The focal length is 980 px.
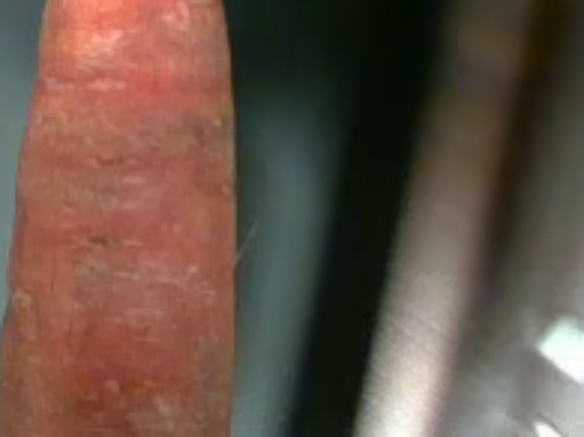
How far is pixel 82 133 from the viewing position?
76 mm

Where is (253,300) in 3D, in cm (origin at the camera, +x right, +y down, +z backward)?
(-0.7, 1.3, -15.4)

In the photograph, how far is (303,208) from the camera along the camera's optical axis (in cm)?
15.2

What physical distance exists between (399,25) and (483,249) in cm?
3.6

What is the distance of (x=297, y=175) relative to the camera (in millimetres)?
151

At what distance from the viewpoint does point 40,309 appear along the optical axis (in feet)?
0.24

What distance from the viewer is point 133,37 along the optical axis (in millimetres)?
78

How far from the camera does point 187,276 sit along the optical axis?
7.6 centimetres

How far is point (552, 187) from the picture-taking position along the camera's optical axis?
0.15 meters

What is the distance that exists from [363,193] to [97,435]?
0.09 metres

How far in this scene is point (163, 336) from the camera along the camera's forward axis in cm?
7.4

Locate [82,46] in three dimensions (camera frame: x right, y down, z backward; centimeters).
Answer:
(-1.7, -1.4, -7.8)

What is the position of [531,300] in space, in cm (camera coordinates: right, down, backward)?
(3.4, 1.2, -15.6)

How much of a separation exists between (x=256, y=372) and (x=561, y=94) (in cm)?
6.1

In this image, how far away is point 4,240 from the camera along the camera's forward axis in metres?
0.15

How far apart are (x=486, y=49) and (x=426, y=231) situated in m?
0.03
